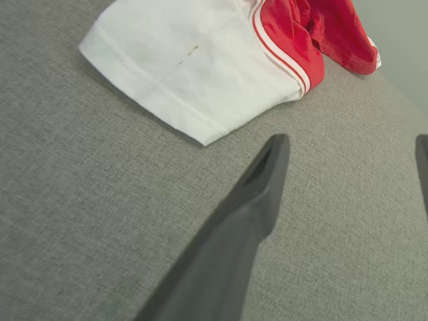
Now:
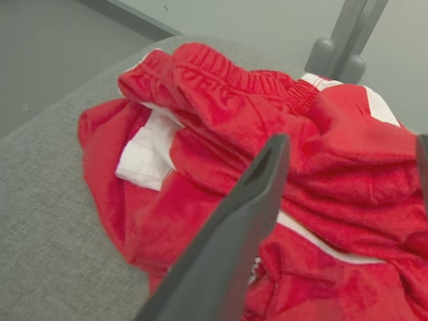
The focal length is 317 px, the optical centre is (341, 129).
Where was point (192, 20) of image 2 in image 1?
out of view
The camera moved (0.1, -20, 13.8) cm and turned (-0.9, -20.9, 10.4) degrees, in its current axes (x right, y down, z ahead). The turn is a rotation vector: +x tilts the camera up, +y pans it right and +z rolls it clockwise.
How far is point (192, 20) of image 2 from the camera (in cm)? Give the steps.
Same point in image 1: out of view, so can't triangulate
Depth: about 60.3 cm
